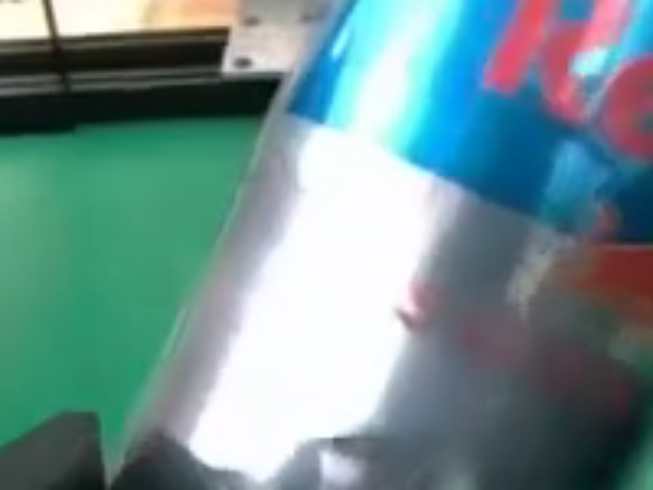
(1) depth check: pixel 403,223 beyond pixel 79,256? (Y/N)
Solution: N
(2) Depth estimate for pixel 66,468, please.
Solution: 91 mm
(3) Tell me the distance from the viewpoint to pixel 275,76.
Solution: 523 mm
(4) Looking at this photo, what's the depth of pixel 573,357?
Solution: 88 mm
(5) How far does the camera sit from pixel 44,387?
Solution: 371 mm
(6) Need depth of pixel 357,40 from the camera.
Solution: 92 mm
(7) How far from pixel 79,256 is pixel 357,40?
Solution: 362 mm
